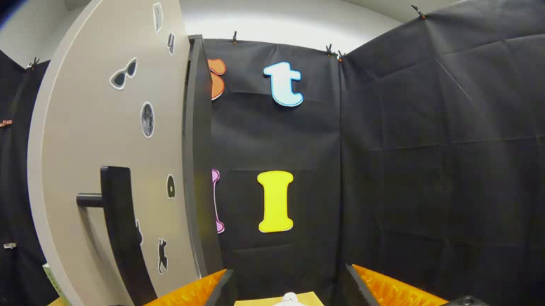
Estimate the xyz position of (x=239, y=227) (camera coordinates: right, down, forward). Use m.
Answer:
(-0.135, 0.332, 0.842)

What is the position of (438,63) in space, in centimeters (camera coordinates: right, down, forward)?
(53.7, -35.1, 53.8)

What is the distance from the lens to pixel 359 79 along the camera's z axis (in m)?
0.924

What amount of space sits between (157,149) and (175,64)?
16.7 cm

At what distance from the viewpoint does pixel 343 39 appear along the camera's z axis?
3.746 ft

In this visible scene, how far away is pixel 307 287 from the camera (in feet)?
2.913

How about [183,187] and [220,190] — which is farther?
[220,190]

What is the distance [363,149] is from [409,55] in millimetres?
482

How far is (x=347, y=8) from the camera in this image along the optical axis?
1.222 meters

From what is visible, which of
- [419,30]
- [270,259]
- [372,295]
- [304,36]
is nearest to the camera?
[372,295]

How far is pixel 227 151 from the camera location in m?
0.857

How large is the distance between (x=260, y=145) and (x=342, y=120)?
1.370ft

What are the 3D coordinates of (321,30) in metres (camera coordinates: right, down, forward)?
(0.270, -0.817, 1.113)

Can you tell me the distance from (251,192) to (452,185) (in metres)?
0.719

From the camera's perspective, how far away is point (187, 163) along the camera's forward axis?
369 millimetres

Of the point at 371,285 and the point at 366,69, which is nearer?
the point at 371,285

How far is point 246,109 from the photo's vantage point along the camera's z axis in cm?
89.5

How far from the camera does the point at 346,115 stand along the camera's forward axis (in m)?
0.992

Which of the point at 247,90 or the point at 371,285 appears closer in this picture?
the point at 371,285

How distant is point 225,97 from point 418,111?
72.4 cm

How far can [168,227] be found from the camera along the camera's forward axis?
259mm

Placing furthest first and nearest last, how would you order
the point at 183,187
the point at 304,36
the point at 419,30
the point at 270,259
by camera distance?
the point at 304,36, the point at 270,259, the point at 419,30, the point at 183,187

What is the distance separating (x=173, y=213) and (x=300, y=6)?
144.5 centimetres
